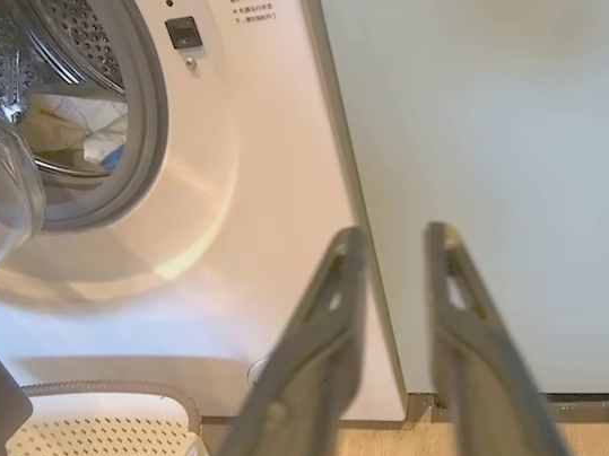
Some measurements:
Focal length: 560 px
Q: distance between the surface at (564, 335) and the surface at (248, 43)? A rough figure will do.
377 millimeters.
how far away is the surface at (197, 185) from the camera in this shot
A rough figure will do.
495 millimeters.
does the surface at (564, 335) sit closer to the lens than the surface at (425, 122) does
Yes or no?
No.
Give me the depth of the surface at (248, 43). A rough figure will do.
376 millimeters.
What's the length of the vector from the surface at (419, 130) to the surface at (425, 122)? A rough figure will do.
8 millimeters.
